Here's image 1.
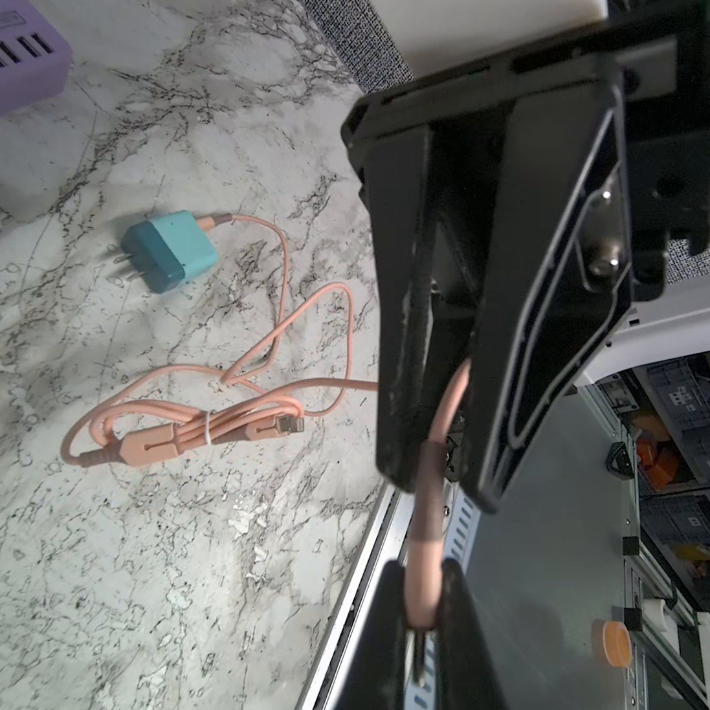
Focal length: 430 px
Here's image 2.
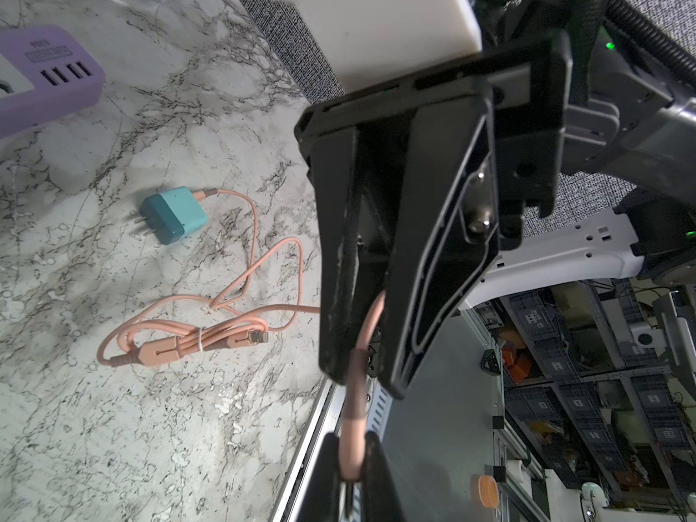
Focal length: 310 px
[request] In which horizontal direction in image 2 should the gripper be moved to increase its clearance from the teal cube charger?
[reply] Right.
